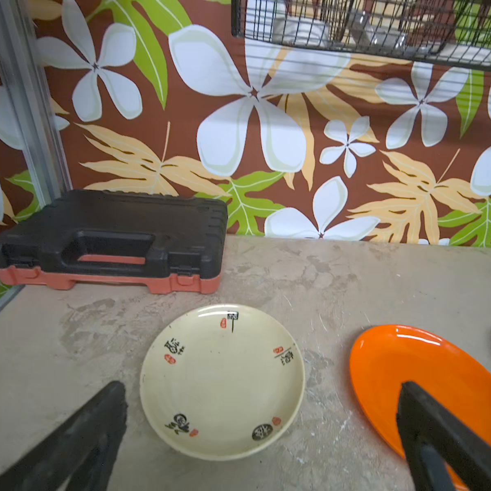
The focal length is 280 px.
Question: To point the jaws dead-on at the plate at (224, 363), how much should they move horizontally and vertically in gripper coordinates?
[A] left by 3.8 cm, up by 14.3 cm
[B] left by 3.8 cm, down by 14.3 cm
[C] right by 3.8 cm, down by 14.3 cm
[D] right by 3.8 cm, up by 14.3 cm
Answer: [B] left by 3.8 cm, down by 14.3 cm

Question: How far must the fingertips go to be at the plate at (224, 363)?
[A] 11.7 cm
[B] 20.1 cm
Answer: [B] 20.1 cm

